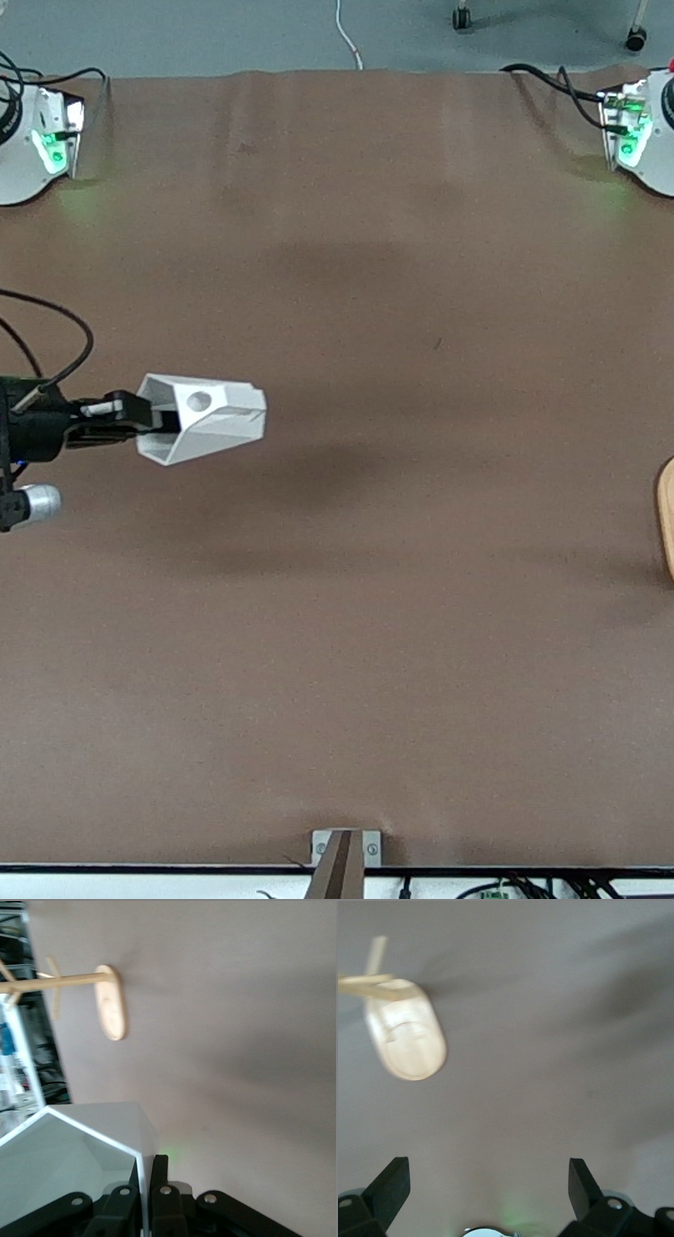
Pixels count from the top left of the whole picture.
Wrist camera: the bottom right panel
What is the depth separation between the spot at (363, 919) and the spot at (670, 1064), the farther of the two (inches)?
4.7
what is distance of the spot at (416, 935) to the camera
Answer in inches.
22.0
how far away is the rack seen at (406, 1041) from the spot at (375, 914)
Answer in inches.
10.2
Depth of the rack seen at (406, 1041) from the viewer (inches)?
23.1
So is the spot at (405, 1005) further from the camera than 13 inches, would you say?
Yes.
